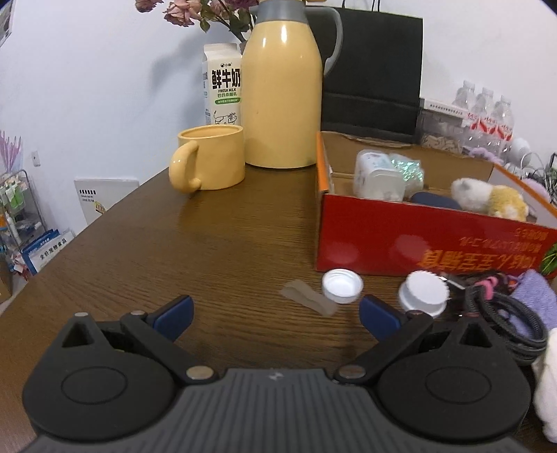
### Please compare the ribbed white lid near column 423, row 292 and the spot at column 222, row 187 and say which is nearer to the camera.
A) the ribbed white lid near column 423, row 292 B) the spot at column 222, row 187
A

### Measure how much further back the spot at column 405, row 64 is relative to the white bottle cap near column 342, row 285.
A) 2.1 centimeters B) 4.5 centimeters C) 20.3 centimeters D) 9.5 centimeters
C

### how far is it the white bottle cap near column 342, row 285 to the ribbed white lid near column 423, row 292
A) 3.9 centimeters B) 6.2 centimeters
B

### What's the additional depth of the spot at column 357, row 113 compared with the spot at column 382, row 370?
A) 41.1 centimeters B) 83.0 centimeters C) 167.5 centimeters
A

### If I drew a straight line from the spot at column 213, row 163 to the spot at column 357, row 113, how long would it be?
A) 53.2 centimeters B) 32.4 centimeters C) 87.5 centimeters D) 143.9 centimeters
B

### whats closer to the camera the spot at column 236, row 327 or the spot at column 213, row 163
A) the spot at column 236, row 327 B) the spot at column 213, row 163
A

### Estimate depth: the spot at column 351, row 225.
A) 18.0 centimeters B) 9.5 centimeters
A

